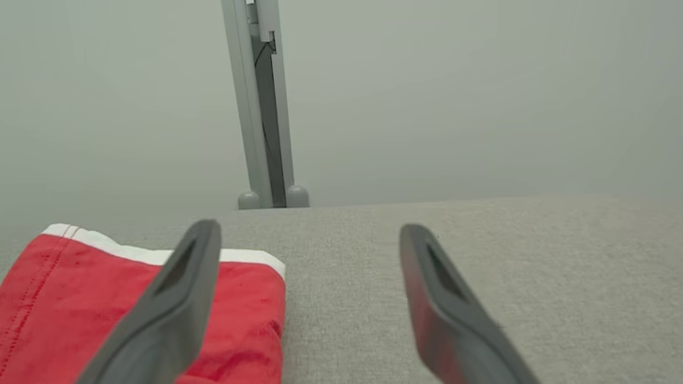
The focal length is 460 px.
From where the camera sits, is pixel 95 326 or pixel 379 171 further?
pixel 379 171

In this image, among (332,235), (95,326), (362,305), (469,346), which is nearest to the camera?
(469,346)

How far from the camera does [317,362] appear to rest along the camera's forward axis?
0.258 m

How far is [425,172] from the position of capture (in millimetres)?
809

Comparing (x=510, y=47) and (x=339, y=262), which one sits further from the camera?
(x=510, y=47)

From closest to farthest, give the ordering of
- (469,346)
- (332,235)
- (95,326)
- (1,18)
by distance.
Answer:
(469,346) → (95,326) → (332,235) → (1,18)

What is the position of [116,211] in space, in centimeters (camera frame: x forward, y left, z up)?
(79.7, 40.7, -3.5)

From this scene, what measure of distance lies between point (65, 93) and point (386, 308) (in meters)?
0.668

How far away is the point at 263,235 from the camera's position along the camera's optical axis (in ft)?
1.331

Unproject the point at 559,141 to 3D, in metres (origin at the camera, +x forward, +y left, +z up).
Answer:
(0.791, -0.366, 0.085)

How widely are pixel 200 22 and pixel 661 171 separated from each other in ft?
2.680

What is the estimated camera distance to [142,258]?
0.269m

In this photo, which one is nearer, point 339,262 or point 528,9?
point 339,262

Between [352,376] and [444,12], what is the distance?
602mm

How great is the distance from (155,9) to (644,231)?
0.674 m

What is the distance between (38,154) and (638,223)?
851 millimetres

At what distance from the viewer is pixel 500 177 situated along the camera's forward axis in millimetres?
816

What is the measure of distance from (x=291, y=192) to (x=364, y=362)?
0.576 meters

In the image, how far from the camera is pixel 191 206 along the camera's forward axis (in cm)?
80.0

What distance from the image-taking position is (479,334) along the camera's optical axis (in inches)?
3.08

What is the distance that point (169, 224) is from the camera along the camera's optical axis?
0.440 meters

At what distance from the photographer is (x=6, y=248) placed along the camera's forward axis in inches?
16.18

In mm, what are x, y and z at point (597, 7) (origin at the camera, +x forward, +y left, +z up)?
(703, -381, 276)
